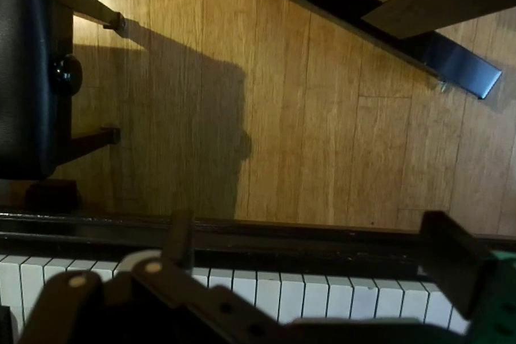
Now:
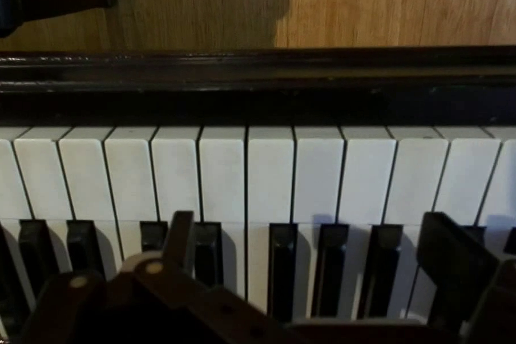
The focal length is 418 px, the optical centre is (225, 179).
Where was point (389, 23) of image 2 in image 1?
[326, 170]
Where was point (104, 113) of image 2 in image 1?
[114, 252]
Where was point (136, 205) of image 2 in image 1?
hidden
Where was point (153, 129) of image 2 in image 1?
hidden
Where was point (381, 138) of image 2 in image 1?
[248, 276]
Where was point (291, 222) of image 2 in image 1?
hidden
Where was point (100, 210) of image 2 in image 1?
hidden
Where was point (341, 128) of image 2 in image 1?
[233, 268]
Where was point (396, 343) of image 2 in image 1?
on the gripper
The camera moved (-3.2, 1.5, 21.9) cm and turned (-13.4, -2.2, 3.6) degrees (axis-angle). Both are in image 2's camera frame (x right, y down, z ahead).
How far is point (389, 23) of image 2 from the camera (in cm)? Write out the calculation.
Match in image 1: (326, 170)
Lens distortion: small
Without the rotation = (326, 170) rotated by (13.4, 2.2, -3.6) degrees = (343, 62)
Disparity in x = 343 - 389 = -46 px
Pixels from centre = 343 - 225 = 118 px
Depth = (focal length * move right - pixels from centre * move ahead) / disparity = (418 * (-3.2) - 118 * 21.9) / (-46) = (-1337.6 - 2584.2) / (-46) = -3921.8 / (-46) = 85.3 cm
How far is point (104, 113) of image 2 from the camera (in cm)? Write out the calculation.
Match in image 1: (114, 252)
Lens distortion: small
Without the rotation = (114, 252) rotated by (13.4, 2.2, -3.6) degrees = (134, 159)
Disparity in y = 159 - 113 = 46 px
Pixels from centre = 159 - 179 = -20 px
Depth = (focal length * move down - pixels from centre * move ahead) / disparity = (418 * 1.5 - (-20) * 21.9) / 46 = (627 - (-438)) / 46 = 1065 / 46 = 23.2 cm
